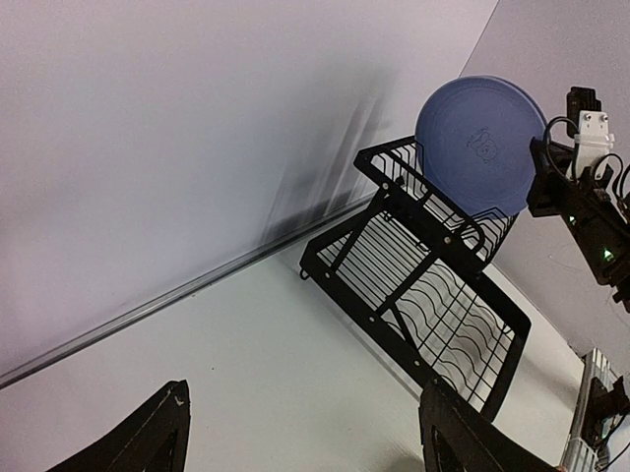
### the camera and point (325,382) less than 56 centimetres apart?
Yes.

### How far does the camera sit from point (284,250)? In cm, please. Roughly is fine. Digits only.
60

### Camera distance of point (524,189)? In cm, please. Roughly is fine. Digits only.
37

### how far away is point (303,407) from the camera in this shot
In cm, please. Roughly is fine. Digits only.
41

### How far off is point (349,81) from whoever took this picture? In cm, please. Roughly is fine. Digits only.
44

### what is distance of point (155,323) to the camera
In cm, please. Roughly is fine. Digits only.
43

